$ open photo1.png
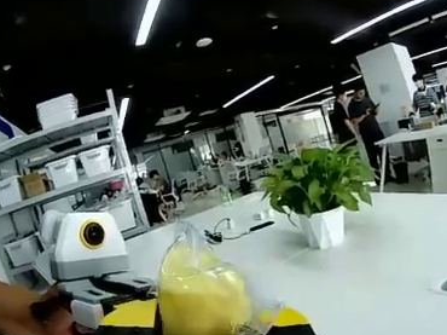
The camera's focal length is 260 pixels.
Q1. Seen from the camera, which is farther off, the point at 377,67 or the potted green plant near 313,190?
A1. The point at 377,67

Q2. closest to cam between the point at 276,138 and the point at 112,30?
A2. The point at 112,30

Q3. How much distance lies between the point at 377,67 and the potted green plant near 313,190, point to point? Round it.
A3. Roughly 5.2 m

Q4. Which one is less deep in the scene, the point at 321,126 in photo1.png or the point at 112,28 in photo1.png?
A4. The point at 112,28 in photo1.png

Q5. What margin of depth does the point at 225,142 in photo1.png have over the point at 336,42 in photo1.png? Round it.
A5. Roughly 2.2 m

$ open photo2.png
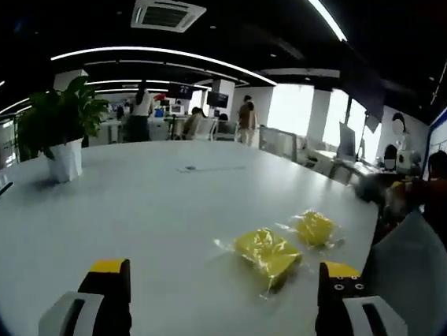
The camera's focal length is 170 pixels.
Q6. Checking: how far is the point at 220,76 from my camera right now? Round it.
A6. Roughly 5.4 m

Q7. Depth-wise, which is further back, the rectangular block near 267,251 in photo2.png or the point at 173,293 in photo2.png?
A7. The rectangular block near 267,251 in photo2.png

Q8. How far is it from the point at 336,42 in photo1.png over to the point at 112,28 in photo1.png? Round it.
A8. Roughly 3.8 m

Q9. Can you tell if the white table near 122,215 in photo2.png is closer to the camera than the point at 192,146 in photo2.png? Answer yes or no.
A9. Yes

